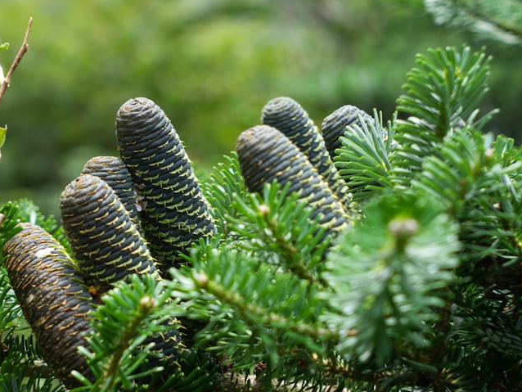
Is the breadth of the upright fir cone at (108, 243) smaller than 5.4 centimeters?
yes
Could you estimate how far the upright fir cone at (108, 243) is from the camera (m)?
0.341 meters
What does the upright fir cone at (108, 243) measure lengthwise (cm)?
8.6 centimeters
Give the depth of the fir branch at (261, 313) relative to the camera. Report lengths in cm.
29.5 centimeters
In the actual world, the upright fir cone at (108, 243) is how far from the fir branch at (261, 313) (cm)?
8.0 centimeters
